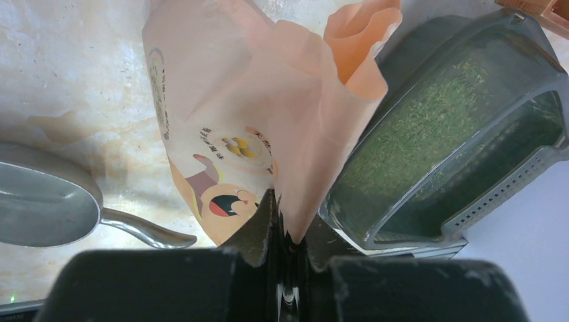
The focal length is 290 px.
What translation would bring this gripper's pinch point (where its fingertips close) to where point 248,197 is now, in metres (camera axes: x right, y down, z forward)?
(-0.023, 0.001, 0.014)

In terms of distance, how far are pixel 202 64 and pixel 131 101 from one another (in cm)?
10.9

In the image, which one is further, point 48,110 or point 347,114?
point 48,110

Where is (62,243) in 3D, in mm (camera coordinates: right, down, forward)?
(-189, 68, 238)

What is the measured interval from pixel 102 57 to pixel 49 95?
47mm

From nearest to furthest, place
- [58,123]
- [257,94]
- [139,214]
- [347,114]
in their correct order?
[347,114], [257,94], [58,123], [139,214]

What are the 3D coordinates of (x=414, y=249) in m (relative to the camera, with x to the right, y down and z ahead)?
(0.179, 0.127, 0.414)

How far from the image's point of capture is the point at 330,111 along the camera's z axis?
78 millimetres

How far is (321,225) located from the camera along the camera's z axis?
0.322 ft

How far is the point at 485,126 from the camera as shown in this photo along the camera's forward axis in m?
0.204

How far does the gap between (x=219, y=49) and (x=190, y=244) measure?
21.8cm

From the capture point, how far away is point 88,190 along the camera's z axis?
216 millimetres

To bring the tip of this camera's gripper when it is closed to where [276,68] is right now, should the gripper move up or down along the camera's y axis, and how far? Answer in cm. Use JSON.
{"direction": "up", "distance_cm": 5.6}

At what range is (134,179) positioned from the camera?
27.1 cm

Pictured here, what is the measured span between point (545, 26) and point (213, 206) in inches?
14.60

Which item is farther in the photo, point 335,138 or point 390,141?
point 390,141

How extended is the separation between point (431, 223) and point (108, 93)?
48.6 cm

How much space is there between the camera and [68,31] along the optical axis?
7.15 inches

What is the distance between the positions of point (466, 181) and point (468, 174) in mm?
13

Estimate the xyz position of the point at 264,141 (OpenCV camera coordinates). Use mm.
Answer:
(-12, -9, 134)

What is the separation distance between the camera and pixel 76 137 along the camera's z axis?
227 millimetres

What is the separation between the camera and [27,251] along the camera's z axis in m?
0.279

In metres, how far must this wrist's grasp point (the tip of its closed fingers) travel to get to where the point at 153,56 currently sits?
0.122

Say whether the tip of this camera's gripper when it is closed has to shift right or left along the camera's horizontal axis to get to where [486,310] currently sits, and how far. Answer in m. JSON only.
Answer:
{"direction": "right", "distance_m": 0.021}

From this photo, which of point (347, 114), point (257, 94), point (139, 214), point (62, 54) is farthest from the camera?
point (139, 214)

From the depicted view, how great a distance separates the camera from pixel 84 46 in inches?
7.48
